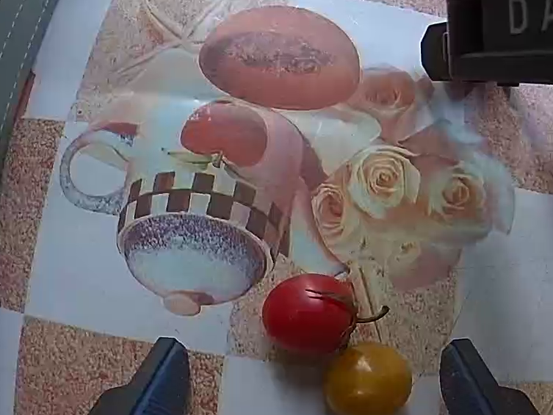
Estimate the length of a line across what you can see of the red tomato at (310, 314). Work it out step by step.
Real size: about 2.4 cm
Edges: (275, 341), (350, 285)
Apparent size = sqrt((350 - 275)^2 + (341 - 285)^2) = 94 px
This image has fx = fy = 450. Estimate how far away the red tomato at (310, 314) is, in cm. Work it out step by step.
Depth = focal length * real size / apparent size = 450 * 2.4 / 94 = 11.5 cm
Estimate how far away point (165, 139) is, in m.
0.134
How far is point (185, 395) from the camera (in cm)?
11.7
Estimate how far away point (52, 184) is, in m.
0.127
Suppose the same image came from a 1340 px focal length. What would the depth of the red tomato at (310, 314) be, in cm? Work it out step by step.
Depth = focal length * real size / apparent size = 1340 * 2.4 / 94 = 34.2 cm
